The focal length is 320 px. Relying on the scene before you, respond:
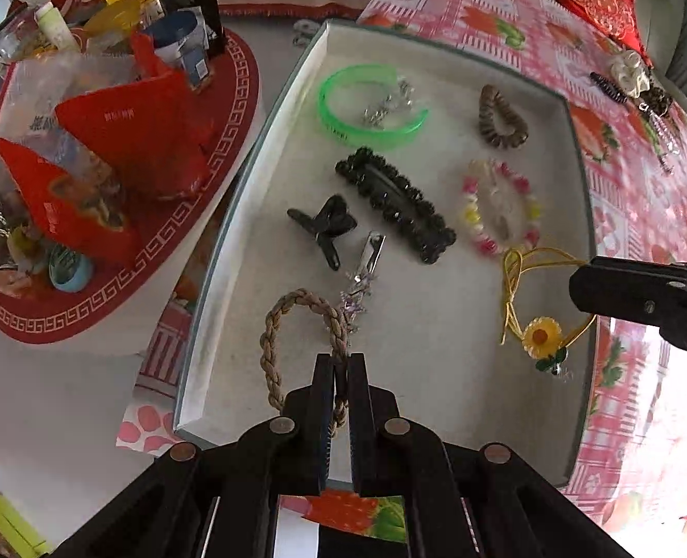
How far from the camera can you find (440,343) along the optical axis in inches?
6.48

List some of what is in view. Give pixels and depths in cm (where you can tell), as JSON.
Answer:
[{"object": "pink-yellow bead bracelet", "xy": [499, 206]}, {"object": "low round stand", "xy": [170, 236], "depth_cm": 37.9}, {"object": "green bangle", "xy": [364, 105]}, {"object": "sunflower", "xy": [539, 335], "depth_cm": 13.3}, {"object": "black clip", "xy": [395, 201], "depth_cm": 17.6}, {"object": "grey tray", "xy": [234, 216], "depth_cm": 14.6}]

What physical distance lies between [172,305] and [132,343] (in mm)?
291

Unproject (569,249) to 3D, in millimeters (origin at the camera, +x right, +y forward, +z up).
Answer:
(152, 176, 20)

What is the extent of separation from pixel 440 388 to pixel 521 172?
160 millimetres

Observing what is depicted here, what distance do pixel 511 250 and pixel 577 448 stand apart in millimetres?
128

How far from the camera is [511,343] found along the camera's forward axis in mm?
166

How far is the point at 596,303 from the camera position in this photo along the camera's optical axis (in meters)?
0.095

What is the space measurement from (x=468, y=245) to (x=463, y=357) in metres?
0.065

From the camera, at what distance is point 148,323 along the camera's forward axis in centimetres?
35.8

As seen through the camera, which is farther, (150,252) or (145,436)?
(150,252)

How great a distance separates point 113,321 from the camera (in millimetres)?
350

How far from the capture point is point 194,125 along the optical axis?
1.169 ft

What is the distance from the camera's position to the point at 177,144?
0.976 ft

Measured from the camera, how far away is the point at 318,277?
16.9 centimetres

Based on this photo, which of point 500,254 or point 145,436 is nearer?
point 145,436

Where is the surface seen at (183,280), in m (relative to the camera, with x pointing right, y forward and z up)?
(-0.081, 0.148, -0.001)

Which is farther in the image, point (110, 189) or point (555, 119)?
point (110, 189)
